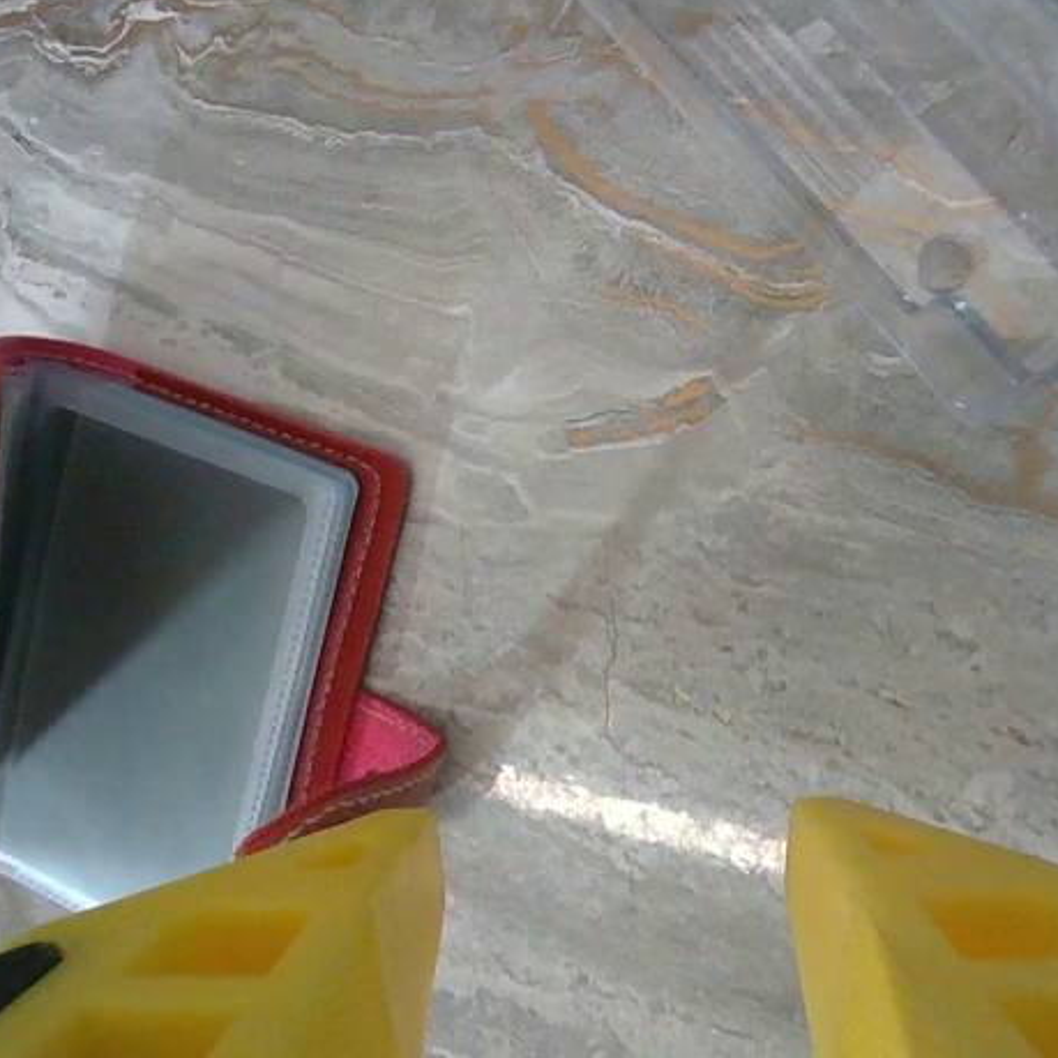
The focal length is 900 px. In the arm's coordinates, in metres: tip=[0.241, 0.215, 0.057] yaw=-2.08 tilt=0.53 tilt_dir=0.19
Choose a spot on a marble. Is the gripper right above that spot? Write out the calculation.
Marble: at (718, 575)
Where the gripper would land: (715, 731)
Error right in the image: about 0.001 m
Error up in the image: about 0.023 m
Image right, in the arm's axes = (cos(yaw), sin(yaw)) = (cos(-2.08), sin(-2.08)) = (-0.487, -0.873)
Image up, in the arm's axes = (-sin(yaw), cos(yaw)) = (0.873, -0.487)
Move = error right * image right + error up * image up = 0.001 * (-0.487, -0.873) + 0.023 * (0.873, -0.487) = (0.020, -0.012) m
Target = tip + move = (0.241, 0.215) + (0.020, -0.012) = (0.261, 0.203) m
Length of the move = sqrt(0.020^2 + (-0.012)^2) = 0.023 m
Lined up (within 0.02 m)? 0.023 >= 0.02, so no
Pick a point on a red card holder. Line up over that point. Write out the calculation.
Red card holder: at (367, 757)
Where the gripper would land: (715, 731)
Error right in the image: about -0.060 m
Error up in the image: about -0.009 m
Image right, in the arm's axes = (cos(yaw), sin(yaw)) = (cos(-2.08), sin(-2.08)) = (-0.487, -0.873)
Image up, in the arm's axes = (-sin(yaw), cos(yaw)) = (0.873, -0.487)
Move = error right * image right + error up * image up = -0.060 * (-0.487, -0.873) + (-0.009) * (0.873, -0.487) = (0.021, 0.057) m
Target = tip + move = (0.241, 0.215) + (0.021, 0.057) = (0.262, 0.272) m
Length of the move = sqrt(0.021^2 + 0.057^2) = 0.061 m
Lined up before moving (within 0.02 m)? 0.061 >= 0.02, so no
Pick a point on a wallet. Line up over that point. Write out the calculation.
Wallet: at (118, 644)
Where the gripper would land: (715, 731)
Error right in the image: about -0.109 m
Error up in the image: about 0.008 m
Image right, in the arm's axes = (cos(yaw), sin(yaw)) = (cos(-2.08), sin(-2.08)) = (-0.487, -0.873)
Image up, in the arm's axes = (-sin(yaw), cos(yaw)) = (0.873, -0.487)
Move = error right * image right + error up * image up = -0.109 * (-0.487, -0.873) + 0.008 * (0.873, -0.487) = (0.060, 0.091) m
Target = tip + move = (0.241, 0.215) + (0.060, 0.091) = (0.301, 0.306) m
Length of the move = sqrt(0.060^2 + 0.091^2) = 0.109 m
Lined up before moving (within 0.02 m)? 0.109 >= 0.02, so no
